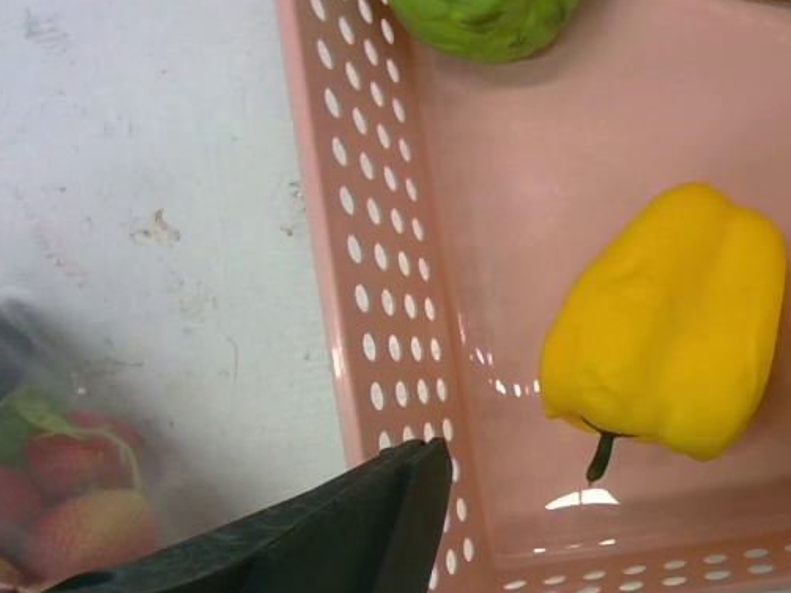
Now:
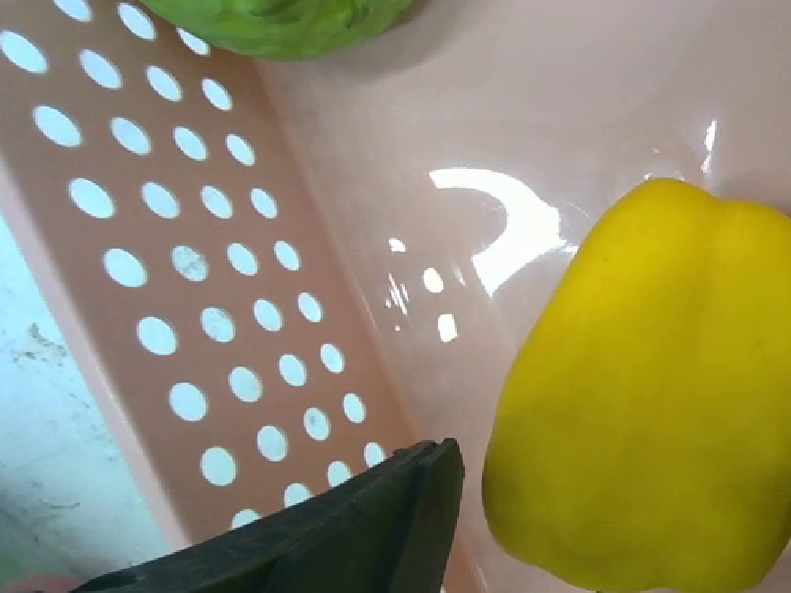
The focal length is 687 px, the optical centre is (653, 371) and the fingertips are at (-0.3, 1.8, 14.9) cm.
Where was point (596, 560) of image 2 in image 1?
[619, 398]
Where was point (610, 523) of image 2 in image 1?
[637, 371]
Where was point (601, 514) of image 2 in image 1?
[631, 365]
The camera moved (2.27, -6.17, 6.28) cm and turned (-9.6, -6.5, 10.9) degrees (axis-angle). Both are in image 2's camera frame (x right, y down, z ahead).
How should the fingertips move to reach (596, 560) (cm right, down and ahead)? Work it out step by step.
Same point in image 1: (619, 398)
Lens distortion: small
Corrected for the turn = (619, 398) rotated by (9.6, 6.5, -10.9) degrees = (692, 281)
Parallax in y = 281 - 560 = -279 px
Pixels from centre = 281 - 371 = -90 px
Depth = (focal length * move down - pixels from centre * move ahead) / parallax = (687 * (-6.17) - (-90) * 6.28) / (-279) = (-4238.79 - (-565.2)) / (-279) = -3673.59 / (-279) = 13.2 cm
Right of the camera = (x - centre x) * depth / focal length = (596 - 653) * 13.2 / 687 = -1.1 cm
Down from the camera = (y - centre y) * depth / focal length = (560 - 371) * 13.2 / 687 = 3.6 cm
Offset = (right, down, depth) - fingertips = (-1.1, 3.6, 13.2) - (-0.3, 1.8, 14.9) = (-0.8, 1.8, -1.7) cm
Would the fingertips close on that exact spot? maybe
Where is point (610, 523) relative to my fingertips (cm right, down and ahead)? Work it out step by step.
Same point in image 1: (637, 371)
Lens distortion: small
Corrected for the turn = (637, 371) rotated by (9.6, 6.5, -10.9) degrees = (704, 251)
Parallax in y = 251 - 523 = -272 px
Pixels from centre = 251 - 371 = -120 px
Depth = (focal length * move down - pixels from centre * move ahead) / parallax = (687 * (-6.17) - (-120) * 6.28) / (-272) = (-4238.79 - (-753.6)) / (-272) = -3485.19 / (-272) = 12.8 cm
Right of the camera = (x - centre x) * depth / focal length = (610 - 653) * 12.8 / 687 = -0.8 cm
Down from the camera = (y - centre y) * depth / focal length = (523 - 371) * 12.8 / 687 = 2.8 cm
Offset = (right, down, depth) - fingertips = (-0.8, 2.8, 12.8) - (-0.3, 1.8, 14.9) = (-0.5, 1.0, -2.1) cm
Would the fingertips close on that exact spot? yes
